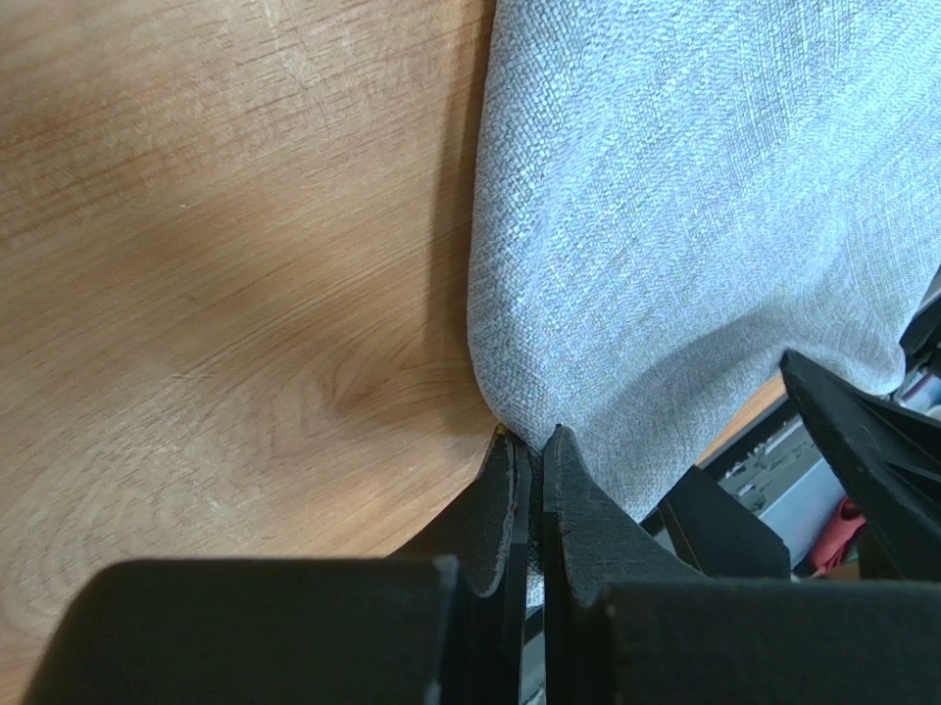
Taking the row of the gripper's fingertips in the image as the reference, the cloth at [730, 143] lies above it.
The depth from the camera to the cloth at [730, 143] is 15 cm.
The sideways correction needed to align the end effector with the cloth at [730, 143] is 5 cm to the right.
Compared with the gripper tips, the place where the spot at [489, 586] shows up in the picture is lower.
